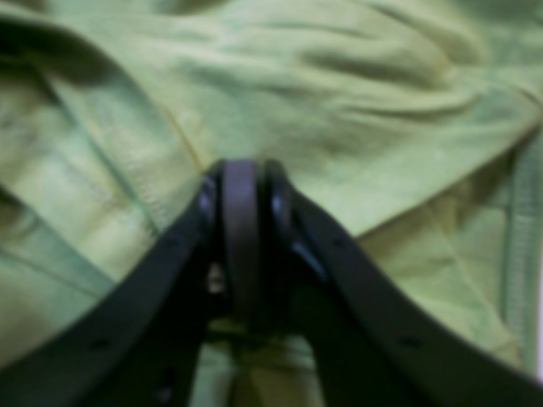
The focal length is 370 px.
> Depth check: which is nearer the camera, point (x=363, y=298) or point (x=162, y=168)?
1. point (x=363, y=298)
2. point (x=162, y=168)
1
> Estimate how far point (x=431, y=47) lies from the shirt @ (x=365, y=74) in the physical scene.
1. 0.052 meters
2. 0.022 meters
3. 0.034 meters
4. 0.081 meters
2
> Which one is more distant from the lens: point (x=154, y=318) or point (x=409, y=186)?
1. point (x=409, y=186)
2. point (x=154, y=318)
1
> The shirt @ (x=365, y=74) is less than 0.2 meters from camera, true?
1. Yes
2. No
1
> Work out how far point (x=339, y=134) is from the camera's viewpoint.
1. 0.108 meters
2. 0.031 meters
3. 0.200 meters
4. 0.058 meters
1
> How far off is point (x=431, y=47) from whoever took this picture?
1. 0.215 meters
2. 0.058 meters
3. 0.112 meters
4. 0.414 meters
3
